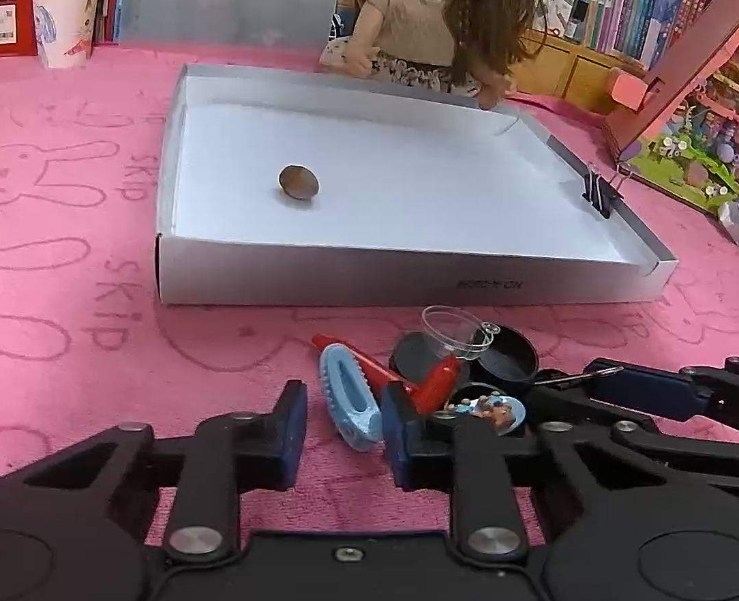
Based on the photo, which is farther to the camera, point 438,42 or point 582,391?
point 438,42

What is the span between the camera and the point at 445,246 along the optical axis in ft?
0.95

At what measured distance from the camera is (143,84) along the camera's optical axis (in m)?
0.38

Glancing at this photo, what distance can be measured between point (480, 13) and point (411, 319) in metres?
0.33

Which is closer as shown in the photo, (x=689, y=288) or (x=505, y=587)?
(x=505, y=587)

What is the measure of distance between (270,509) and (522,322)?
159 millimetres

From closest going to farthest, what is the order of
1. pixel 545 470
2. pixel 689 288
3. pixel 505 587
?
1. pixel 505 587
2. pixel 545 470
3. pixel 689 288

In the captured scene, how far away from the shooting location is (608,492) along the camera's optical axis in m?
0.07

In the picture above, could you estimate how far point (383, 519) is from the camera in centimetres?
16.0

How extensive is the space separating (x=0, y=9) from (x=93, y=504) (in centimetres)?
55.8

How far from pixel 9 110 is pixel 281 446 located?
37.1 centimetres

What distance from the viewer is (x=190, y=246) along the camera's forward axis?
0.604 feet

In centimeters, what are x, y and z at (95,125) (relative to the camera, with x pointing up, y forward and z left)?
(12.2, 30.6, 19.4)

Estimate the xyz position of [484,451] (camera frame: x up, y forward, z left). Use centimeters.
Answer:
(-2.7, 8.7, -2.1)

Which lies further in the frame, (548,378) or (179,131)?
(179,131)

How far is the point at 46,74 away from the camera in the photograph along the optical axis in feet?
1.20

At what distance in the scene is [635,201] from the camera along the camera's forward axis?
43.5 cm

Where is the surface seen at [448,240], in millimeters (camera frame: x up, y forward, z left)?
(35, 292, -46)

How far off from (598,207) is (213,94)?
11.98 inches

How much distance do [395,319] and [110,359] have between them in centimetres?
12.5

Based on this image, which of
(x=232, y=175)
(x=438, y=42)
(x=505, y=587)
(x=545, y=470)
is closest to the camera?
(x=505, y=587)

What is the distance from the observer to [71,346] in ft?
0.57

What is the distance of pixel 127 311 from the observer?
0.644 ft
